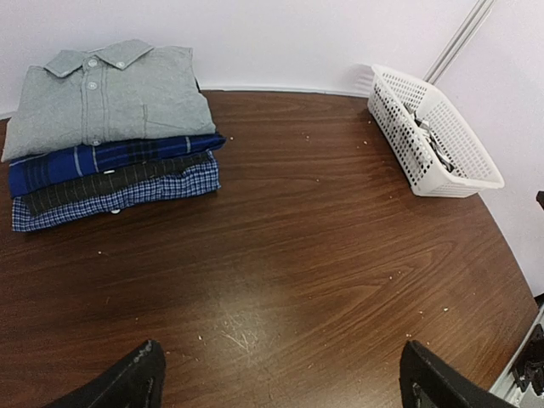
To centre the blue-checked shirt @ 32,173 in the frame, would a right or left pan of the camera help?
Left.
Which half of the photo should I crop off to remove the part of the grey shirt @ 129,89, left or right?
Left.
